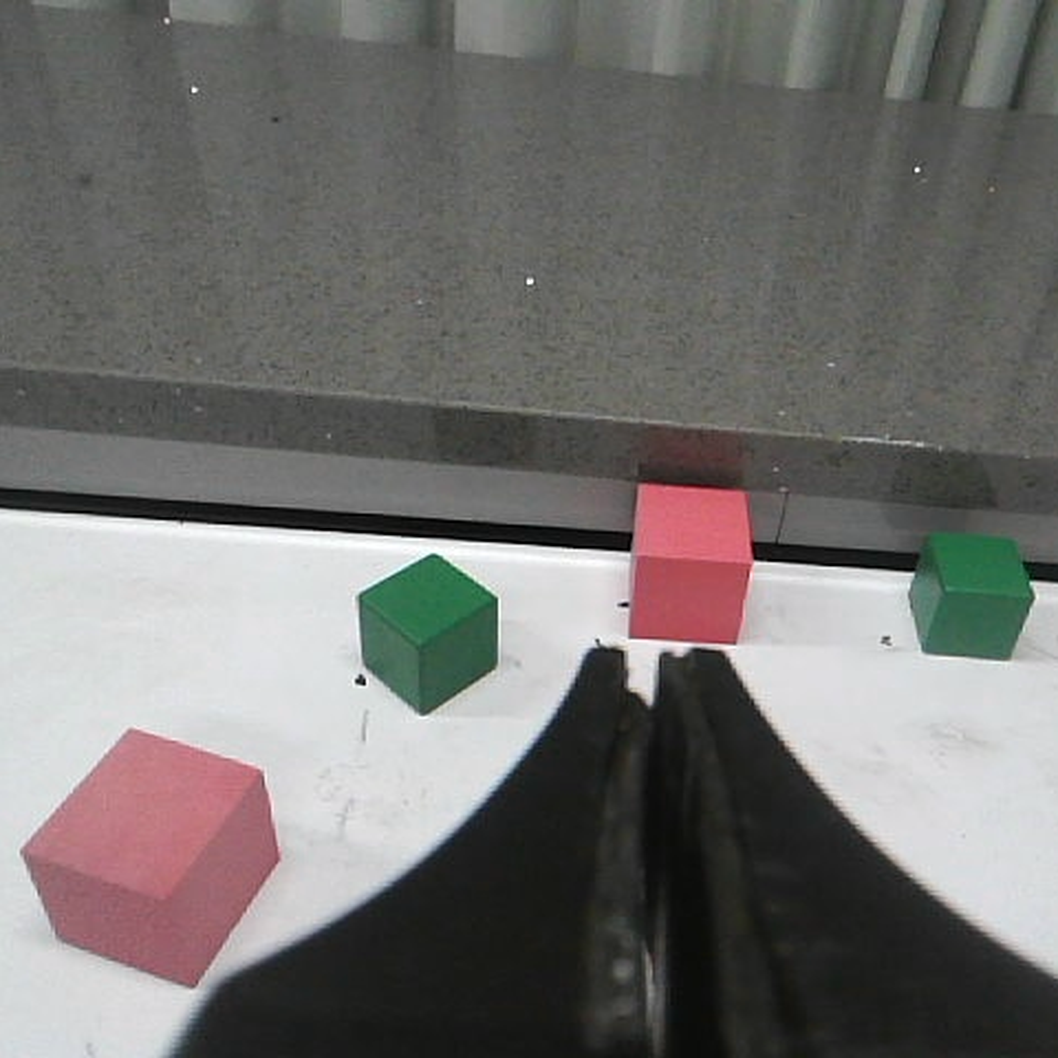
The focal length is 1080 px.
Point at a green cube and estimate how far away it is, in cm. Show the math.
Position in the image: (428, 622)
Edges: (370, 668), (485, 591)
Size in pixels = √((485 - 370)² + (668 - 591)²) = 138 px
True size ≈ 7.0 cm
Distance = focal length · true size / size in pixels = 1080 · 7.0 / 138 = 54.8 cm
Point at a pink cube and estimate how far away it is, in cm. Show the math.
Position in the image: (153, 858)
Edges: (70, 796), (244, 908)
Size in pixels = √((244 - 70)² + (908 - 796)²) = 207 px
True size ≈ 7.9 cm
Distance = focal length · true size / size in pixels = 1080 · 7.9 / 207 = 41.2 cm
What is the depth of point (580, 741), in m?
0.098
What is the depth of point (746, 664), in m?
0.574
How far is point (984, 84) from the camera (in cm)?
110.8
